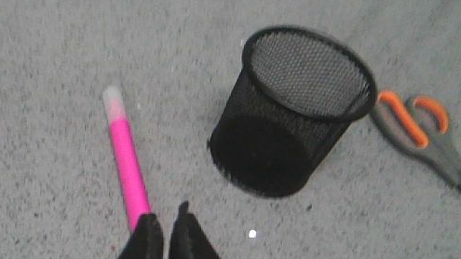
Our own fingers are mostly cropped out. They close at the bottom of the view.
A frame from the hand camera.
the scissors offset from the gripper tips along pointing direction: 0.285 m
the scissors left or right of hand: right
